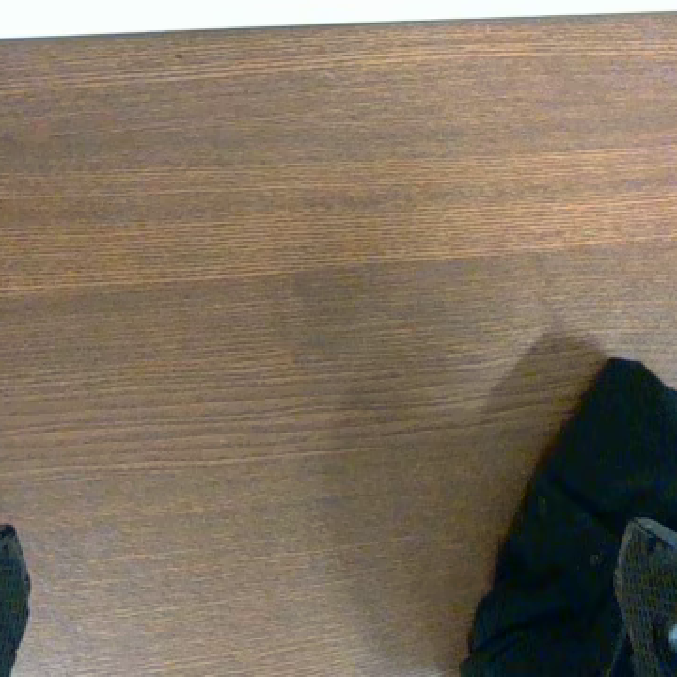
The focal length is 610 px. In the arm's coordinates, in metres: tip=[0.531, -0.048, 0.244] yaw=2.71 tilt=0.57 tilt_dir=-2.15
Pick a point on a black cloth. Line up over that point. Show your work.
Black cloth: at (653, 459)
Where the gripper would land: (281, 447)
Offset right in the image ≈ 0.188 m
Offset up in the image ≈ -0.002 m
Image right, in the arm's axes = (cos(yaw), sin(yaw)) = (cos(2.71), sin(2.71)) = (-0.908, 0.418)
Image up, in the arm's axes = (-sin(yaw), cos(yaw)) = (-0.418, -0.908)
Move = offset right × image right + offset up × image up = 0.188 × (-0.908, 0.418) + (-0.002) × (-0.418, -0.908) = (-0.170, 0.080) m
Target = tip + move = (0.531, -0.048) + (-0.170, 0.080) = (0.361, 0.032) m
Length of the move = √((-0.170)² + 0.080²) = 0.188 m
Lined up to begin with (within 0.02 m)? 0.188 ≥ 0.02, so no
